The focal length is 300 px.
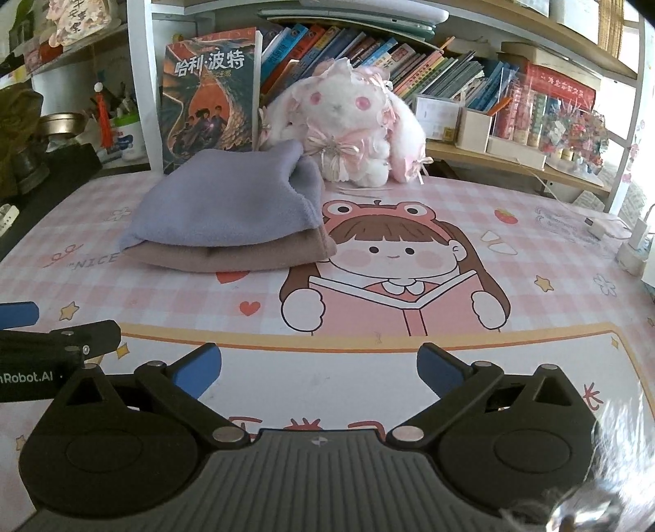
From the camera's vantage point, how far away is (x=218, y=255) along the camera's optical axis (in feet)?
0.834

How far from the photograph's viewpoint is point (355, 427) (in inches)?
6.42

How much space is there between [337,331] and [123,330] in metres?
0.173

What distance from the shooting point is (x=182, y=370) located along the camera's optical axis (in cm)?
8.8

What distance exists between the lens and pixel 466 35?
41.4 centimetres

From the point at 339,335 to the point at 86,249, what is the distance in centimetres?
31.9

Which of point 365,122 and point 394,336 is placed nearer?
point 394,336

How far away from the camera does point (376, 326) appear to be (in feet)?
0.732

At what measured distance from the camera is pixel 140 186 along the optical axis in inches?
16.72

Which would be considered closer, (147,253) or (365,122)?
(147,253)

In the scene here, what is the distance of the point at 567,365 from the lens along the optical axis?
0.182 meters

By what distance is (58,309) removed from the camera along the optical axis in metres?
0.223

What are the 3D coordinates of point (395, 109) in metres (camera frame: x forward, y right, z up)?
(0.346, 0.102, 0.212)

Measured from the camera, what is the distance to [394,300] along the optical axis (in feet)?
0.798

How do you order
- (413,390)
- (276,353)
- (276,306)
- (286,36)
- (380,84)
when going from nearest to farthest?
(413,390) < (276,353) < (276,306) < (380,84) < (286,36)

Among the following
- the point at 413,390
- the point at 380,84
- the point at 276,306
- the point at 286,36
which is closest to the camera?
the point at 413,390

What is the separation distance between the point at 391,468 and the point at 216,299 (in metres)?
0.218

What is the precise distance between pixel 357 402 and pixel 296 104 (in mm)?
362

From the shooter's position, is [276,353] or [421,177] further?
[421,177]

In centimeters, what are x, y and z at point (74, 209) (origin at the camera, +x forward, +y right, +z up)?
(38.5, -40.4, 10.6)

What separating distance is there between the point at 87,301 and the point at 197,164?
0.648 ft

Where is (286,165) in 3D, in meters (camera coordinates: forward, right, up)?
(0.291, -0.030, 0.107)

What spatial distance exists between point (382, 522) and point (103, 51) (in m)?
1.028
